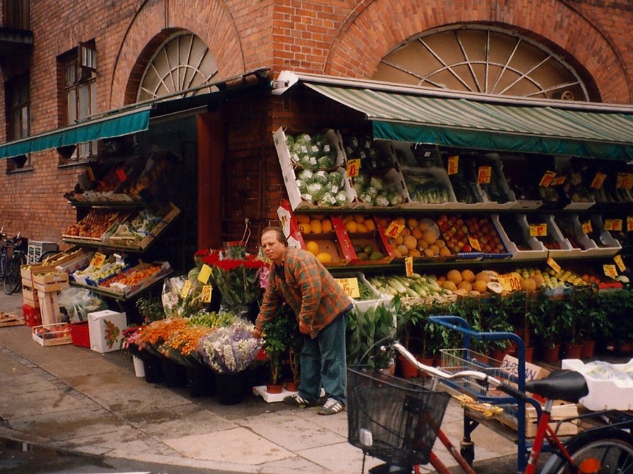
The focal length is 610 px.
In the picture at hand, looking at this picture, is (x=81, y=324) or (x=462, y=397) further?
(x=81, y=324)

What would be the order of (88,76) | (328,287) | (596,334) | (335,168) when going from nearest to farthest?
(328,287) < (335,168) < (596,334) < (88,76)

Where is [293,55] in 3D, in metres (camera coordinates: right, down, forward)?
(-0.28, -2.24, 7.54)

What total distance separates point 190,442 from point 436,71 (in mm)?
6429

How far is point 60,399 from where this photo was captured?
21.7ft

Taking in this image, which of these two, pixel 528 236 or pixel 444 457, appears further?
pixel 528 236

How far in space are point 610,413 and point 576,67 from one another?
25.5 ft

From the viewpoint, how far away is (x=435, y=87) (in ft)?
29.8

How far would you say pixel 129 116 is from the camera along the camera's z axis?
6969 mm

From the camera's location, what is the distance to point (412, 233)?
825 cm

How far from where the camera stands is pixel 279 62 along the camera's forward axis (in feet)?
24.4

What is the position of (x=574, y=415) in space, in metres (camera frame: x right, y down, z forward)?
(1.92, 1.33, 4.56)

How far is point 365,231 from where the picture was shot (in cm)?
783

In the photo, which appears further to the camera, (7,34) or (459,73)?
(7,34)

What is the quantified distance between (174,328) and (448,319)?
323cm

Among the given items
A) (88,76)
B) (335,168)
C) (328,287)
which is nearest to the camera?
(328,287)

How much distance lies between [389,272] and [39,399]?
449 cm

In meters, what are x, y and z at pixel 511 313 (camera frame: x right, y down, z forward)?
(2.56, 1.00, 8.08)

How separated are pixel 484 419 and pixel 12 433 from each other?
13.9 feet

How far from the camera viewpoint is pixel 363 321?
6.57 m

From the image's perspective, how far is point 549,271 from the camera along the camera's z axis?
365 inches

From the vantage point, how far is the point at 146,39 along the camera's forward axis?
1030 cm

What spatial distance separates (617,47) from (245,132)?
6.61 meters
